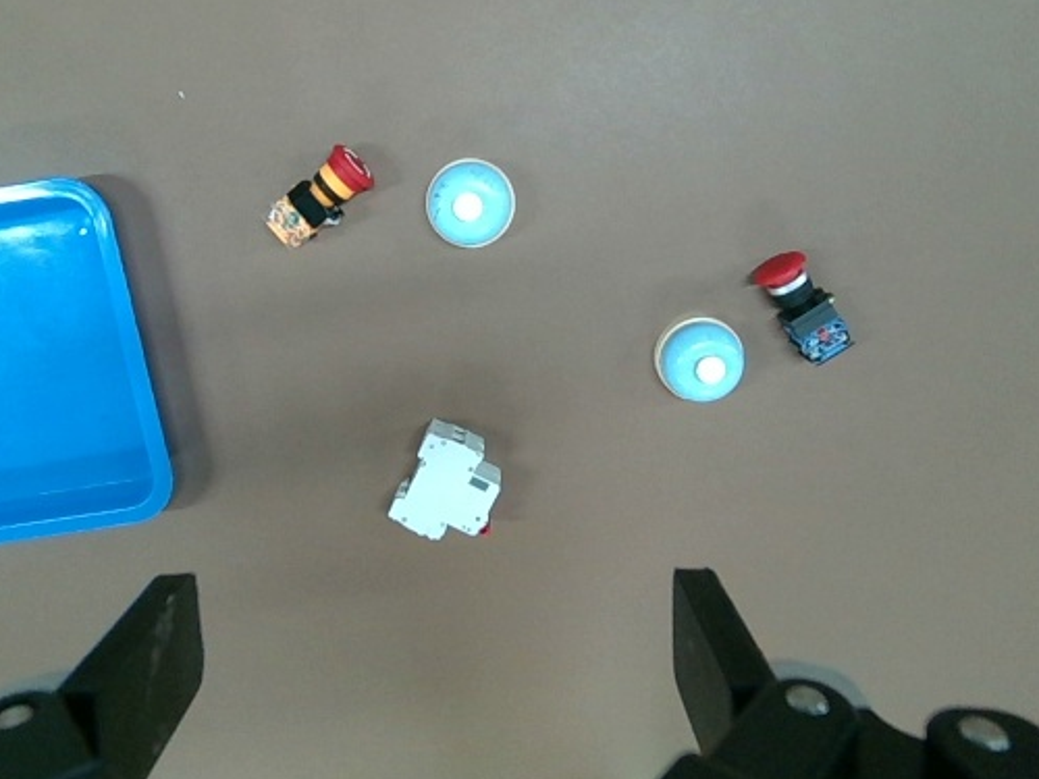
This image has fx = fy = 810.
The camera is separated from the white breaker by 23 inches.
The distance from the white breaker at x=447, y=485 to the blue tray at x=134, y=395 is 9 inches.
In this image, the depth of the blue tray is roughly 23 inches.
